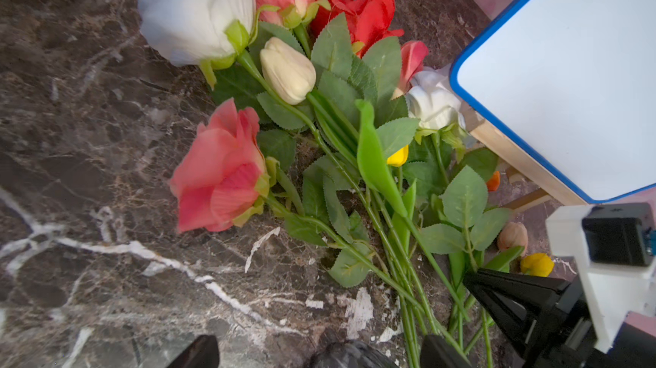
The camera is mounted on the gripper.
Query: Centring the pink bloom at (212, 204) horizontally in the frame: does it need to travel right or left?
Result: Right
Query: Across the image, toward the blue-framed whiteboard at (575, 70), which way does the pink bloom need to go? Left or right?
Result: Right
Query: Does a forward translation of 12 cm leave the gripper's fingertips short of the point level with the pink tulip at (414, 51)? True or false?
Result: True
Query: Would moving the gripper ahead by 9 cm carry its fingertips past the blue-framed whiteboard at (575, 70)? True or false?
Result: False
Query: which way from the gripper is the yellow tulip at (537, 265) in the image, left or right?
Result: Right
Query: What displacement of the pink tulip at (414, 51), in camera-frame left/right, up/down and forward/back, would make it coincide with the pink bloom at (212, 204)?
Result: Left 13.7 cm, down 12.0 cm, back 7.6 cm
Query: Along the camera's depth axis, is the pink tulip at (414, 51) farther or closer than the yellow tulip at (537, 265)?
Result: Closer
